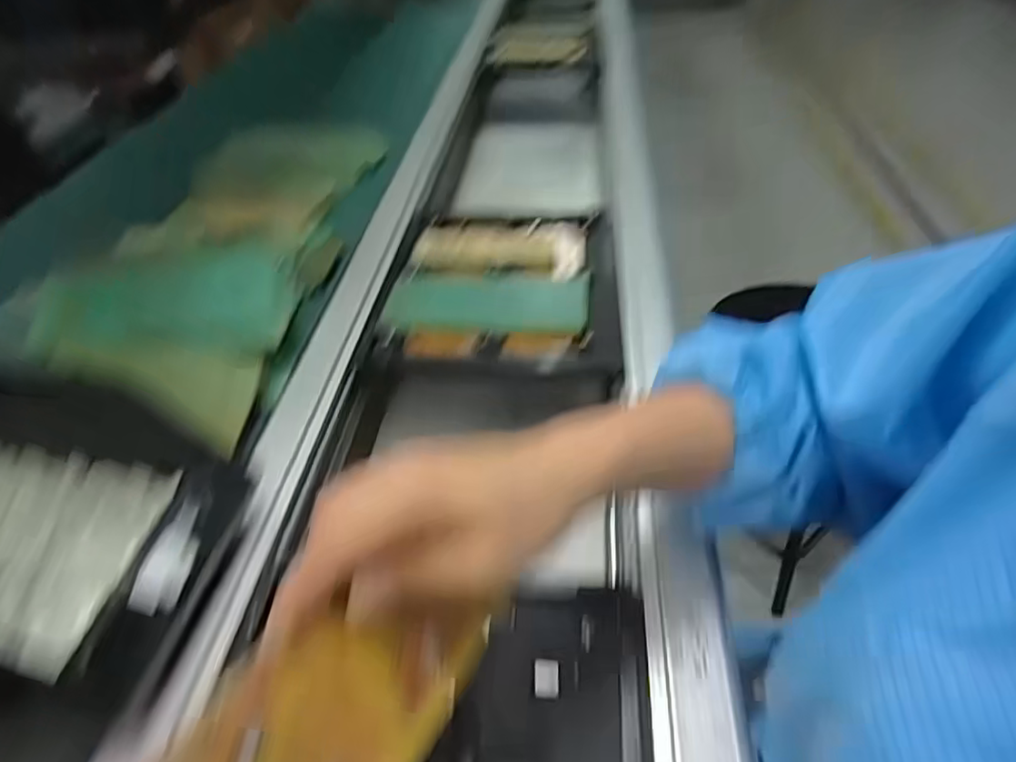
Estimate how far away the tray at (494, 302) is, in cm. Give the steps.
Edge pixels: (376, 322), (619, 322)
Physical size ≈ 24.5 cm
Apparent size = 619 − 376 = 243 px
Focal length ≈ 620 px
Distance from the camera = focal length × physical size ÷ apparent size = 620 × 24.5 ÷ 243 = 62.5 cm
